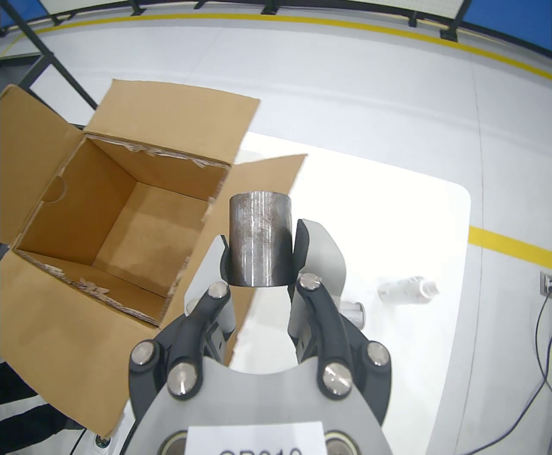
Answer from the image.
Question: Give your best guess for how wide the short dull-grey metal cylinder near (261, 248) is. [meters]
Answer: 0.034 m

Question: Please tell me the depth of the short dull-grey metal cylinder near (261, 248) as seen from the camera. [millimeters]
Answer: 109 mm

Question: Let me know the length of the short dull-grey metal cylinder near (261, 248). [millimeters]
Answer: 50 mm

